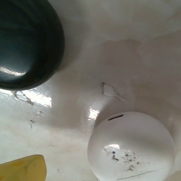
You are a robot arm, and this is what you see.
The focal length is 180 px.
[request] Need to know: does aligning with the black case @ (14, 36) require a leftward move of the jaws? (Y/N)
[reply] Y
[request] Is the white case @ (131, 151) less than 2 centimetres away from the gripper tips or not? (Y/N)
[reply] Y
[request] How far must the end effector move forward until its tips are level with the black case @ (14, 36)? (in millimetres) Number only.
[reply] 8
